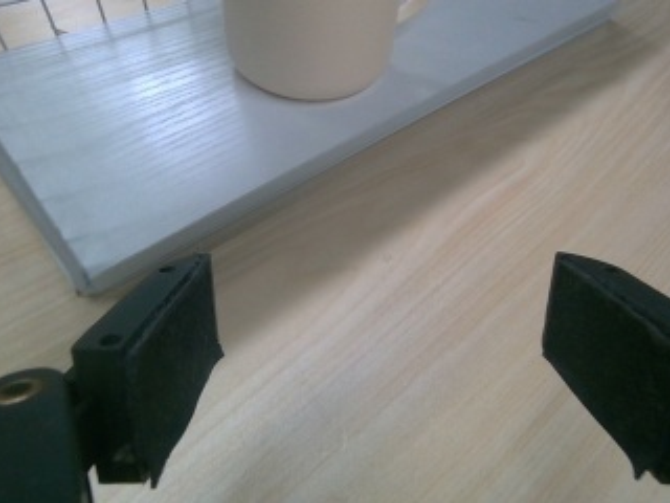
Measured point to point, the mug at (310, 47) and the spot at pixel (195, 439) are 0.16 metres apart.
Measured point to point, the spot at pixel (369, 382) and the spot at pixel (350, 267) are 0.05 metres apart.
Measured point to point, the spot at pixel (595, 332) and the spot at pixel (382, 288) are 0.10 metres apart.
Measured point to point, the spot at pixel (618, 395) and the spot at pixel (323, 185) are 0.16 metres apart.
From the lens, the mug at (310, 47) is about 0.20 metres away.
